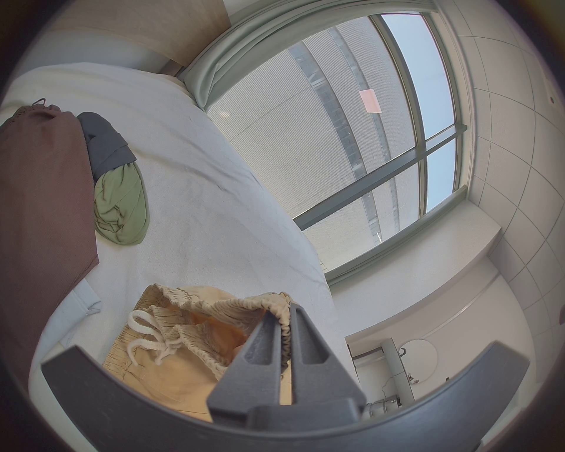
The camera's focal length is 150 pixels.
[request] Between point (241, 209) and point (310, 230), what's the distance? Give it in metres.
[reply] 1.106 m
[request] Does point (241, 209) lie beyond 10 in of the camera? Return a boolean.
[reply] True
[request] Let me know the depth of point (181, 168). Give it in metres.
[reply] 0.371 m
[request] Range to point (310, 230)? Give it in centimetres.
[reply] 160.2 cm
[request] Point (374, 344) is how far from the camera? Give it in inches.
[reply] 65.6 in
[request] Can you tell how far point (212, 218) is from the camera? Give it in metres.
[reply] 0.409 m
